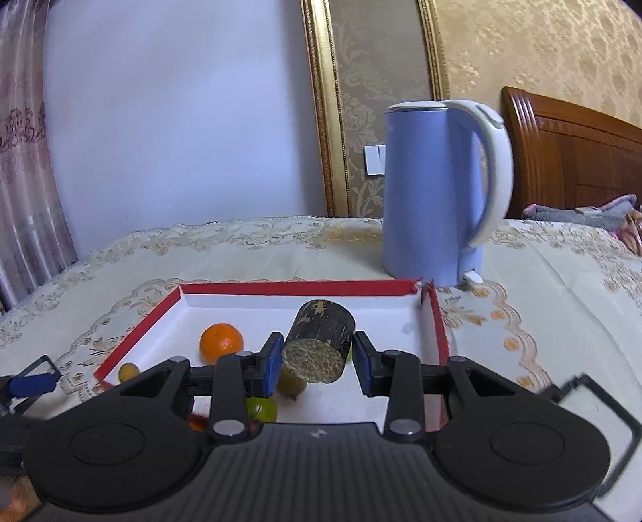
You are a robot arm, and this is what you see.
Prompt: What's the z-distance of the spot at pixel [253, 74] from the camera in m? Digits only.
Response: 0.878

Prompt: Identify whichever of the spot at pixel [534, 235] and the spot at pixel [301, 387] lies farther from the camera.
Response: spot at pixel [534, 235]

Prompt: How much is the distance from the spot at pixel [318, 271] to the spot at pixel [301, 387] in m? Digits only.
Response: 0.227

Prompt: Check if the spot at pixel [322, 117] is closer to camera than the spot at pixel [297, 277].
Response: No

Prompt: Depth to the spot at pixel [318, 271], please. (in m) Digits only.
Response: 0.434

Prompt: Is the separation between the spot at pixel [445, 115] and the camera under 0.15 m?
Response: No

